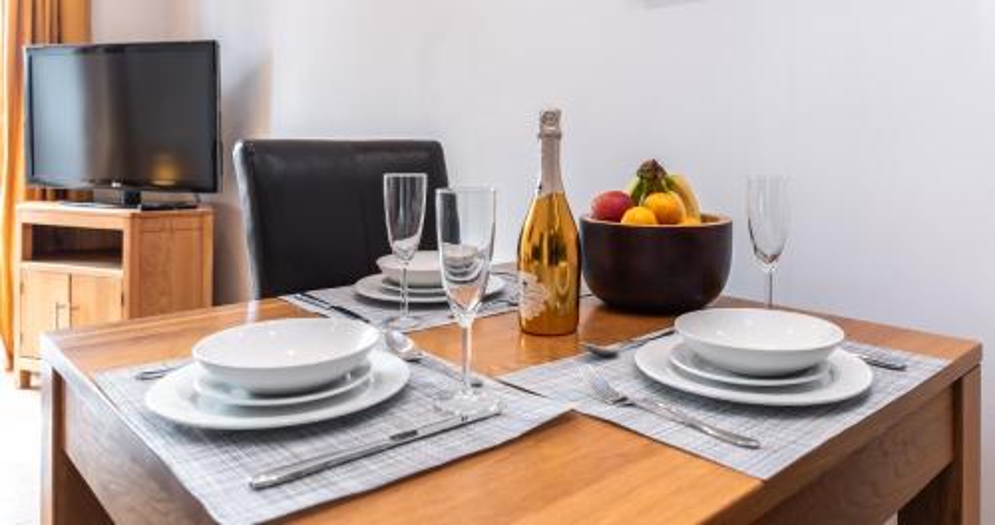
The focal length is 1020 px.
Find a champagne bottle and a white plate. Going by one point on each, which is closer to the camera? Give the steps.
Champagne bottle: at (550, 247), depth ≈ 138.4 cm
White plate: at (277, 416), depth ≈ 99.7 cm
Comparison: 99.7 < 138.4
Closer to the camera: white plate
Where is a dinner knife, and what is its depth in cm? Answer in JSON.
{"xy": [363, 450], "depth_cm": 94.8}
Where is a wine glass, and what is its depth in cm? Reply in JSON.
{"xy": [466, 279], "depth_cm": 108.0}
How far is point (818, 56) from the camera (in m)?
1.712
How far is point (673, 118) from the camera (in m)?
1.940
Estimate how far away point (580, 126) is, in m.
2.131
